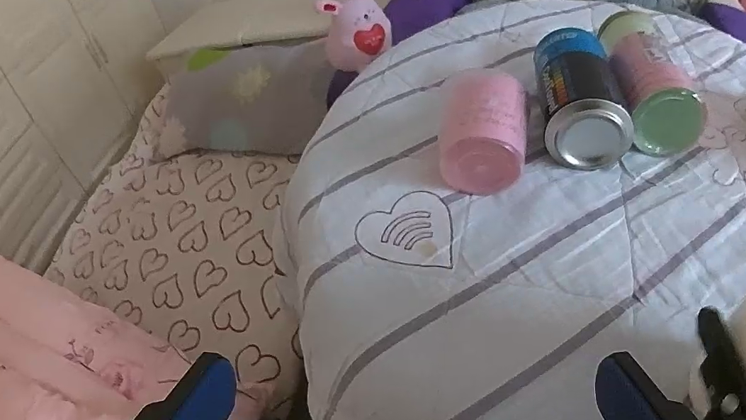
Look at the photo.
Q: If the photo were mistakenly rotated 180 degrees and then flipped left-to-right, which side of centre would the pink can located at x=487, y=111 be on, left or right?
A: right
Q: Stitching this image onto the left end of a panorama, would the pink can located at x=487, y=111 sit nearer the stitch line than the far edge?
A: yes
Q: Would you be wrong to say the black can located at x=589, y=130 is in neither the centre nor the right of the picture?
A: yes
